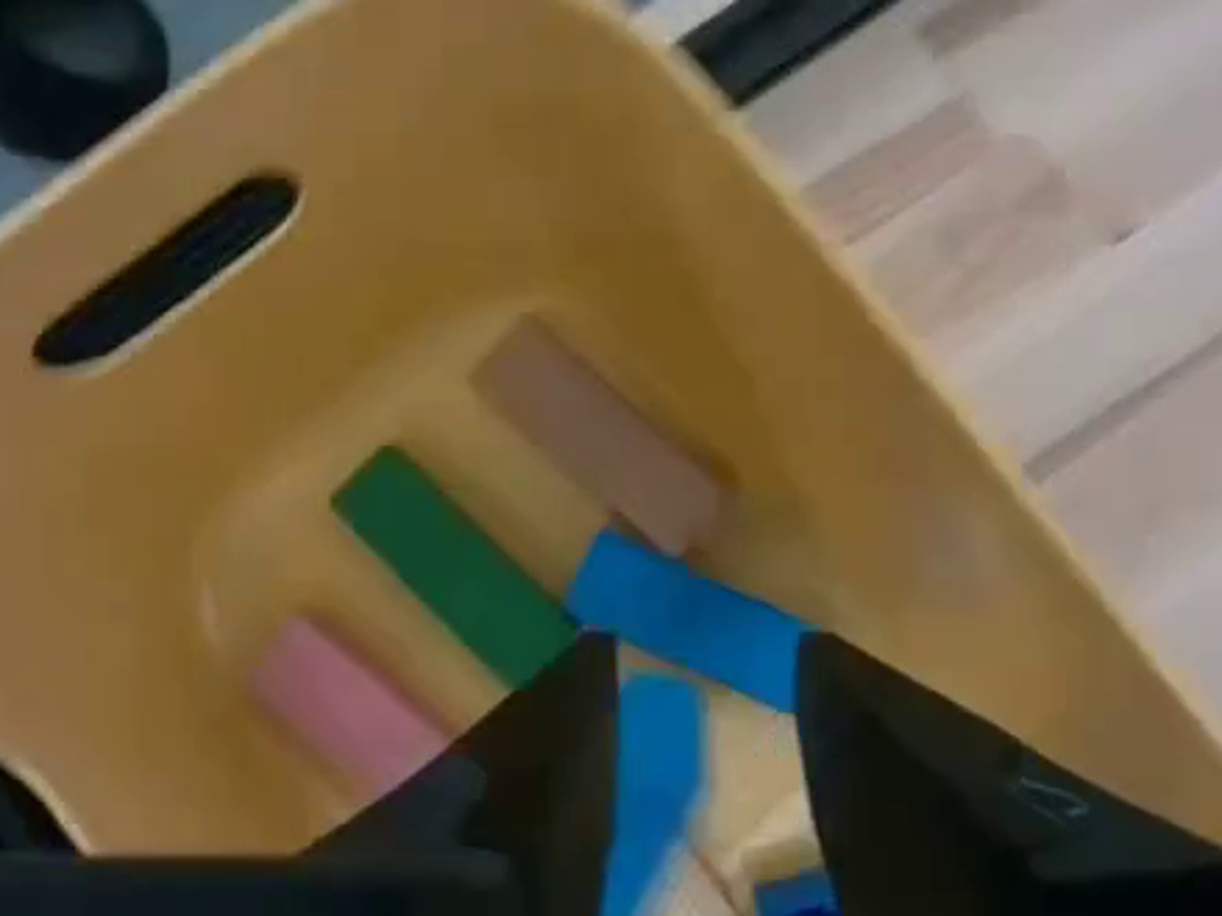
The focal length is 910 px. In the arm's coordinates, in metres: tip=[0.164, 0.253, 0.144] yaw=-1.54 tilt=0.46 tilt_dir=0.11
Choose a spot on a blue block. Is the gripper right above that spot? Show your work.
Blue block: pixel (697, 625)
Spot straight below the gripper: (689, 635)
Error right in the picture ≈ 0.002 m
Error up in the picture ≈ 0.003 m
Picture right, in the arm's axes = (cos(yaw), sin(yaw)) = (cos(-1.54), sin(-1.54)) = (0.031, -1.000)
Picture up, in the arm's axes = (-sin(yaw), cos(yaw)) = (1.000, 0.031)
Move = error right × picture right + error up × picture up = 0.002 × (0.031, -1.000) + 0.003 × (1.000, 0.031) = (0.003, -0.002) m
New position = tip + move = (0.164, 0.253) + (0.003, -0.002) = (0.167, 0.251) m
Length of the move = √(0.003² + (-0.002)²) = 0.004 m
Lined up (within 0.02 m)? 0.004 < 0.02, so yes
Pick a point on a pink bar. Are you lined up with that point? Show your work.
Pink bar: pixel (321, 686)
Spot straight below the gripper: (689, 635)
Error right in the picture ≈ -0.103 m
Error up in the picture ≈ -0.015 m
Picture right, in the arm's axes = (cos(yaw), sin(yaw)) = (cos(-1.54), sin(-1.54)) = (0.031, -1.000)
Picture up, in the arm's axes = (-sin(yaw), cos(yaw)) = (1.000, 0.031)
Move = error right × picture right + error up × picture up = -0.103 × (0.031, -1.000) + (-0.015) × (1.000, 0.031) = (-0.018, 0.103) m
New position = tip + move = (0.164, 0.253) + (-0.018, 0.103) = (0.146, 0.356) m
Length of the move = √((-0.018)² + 0.103²) = 0.105 m
Lined up (within 0.02 m)? 0.105 ≥ 0.02, so no
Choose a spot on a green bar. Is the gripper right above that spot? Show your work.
Green bar: pixel (432, 544)
Spot straight below the gripper: (689, 635)
Error right in the picture ≈ -0.071 m
Error up in the picture ≈ 0.024 m
Picture right, in the arm's axes = (cos(yaw), sin(yaw)) = (cos(-1.54), sin(-1.54)) = (0.031, -1.000)
Picture up, in the arm's axes = (-sin(yaw), cos(yaw)) = (1.000, 0.031)
Move = error right × picture right + error up × picture up = -0.071 × (0.031, -1.000) + 0.024 × (1.000, 0.031) = (0.022, 0.072) m
New position = tip + move = (0.164, 0.253) + (0.022, 0.072) = (0.186, 0.325) m
Length of the move = √(0.022² + 0.072²) = 0.075 m
Lined up (within 0.02 m)? 0.075 ≥ 0.02, so no
